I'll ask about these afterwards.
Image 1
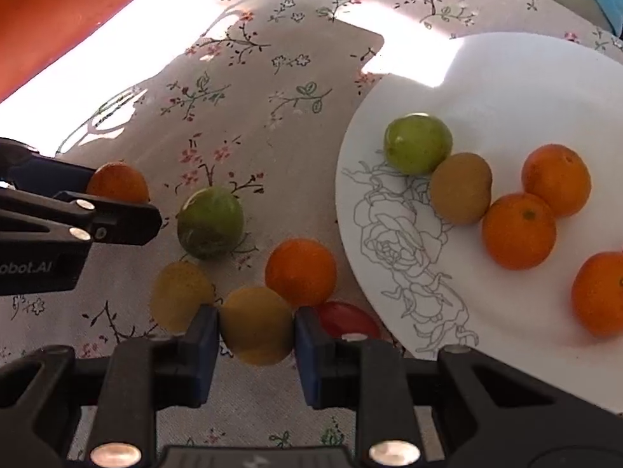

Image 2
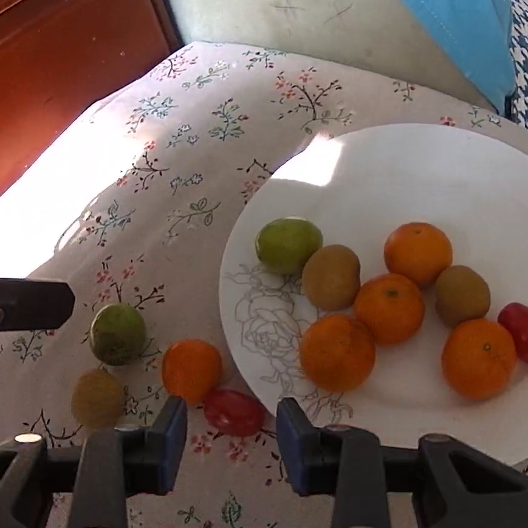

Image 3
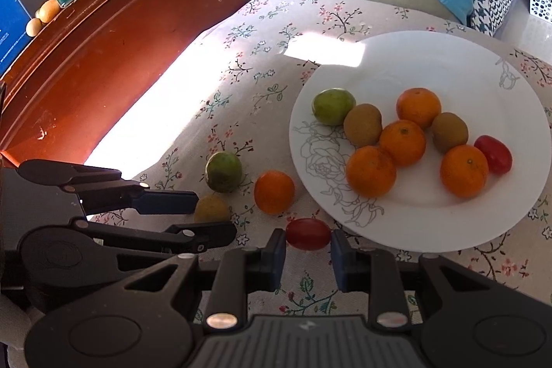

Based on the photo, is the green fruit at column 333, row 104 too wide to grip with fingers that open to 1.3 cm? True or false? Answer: true
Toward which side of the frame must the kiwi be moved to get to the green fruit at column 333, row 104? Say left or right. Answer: left
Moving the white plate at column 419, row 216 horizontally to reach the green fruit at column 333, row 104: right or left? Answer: left
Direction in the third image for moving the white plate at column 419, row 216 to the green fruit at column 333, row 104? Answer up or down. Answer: up
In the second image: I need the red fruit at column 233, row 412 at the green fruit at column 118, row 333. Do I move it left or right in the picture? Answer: left
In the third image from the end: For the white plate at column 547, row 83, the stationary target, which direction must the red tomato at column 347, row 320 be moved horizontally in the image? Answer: right
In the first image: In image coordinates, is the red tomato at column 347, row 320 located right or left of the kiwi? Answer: left
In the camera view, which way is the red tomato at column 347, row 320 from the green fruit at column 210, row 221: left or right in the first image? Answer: right
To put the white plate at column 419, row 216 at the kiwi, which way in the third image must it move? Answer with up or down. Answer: up
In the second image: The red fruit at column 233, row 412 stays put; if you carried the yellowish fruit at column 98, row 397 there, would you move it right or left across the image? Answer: right
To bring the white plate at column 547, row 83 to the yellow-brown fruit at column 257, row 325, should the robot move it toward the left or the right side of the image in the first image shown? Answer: left
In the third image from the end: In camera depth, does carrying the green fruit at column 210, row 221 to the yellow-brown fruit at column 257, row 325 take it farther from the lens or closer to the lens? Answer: closer
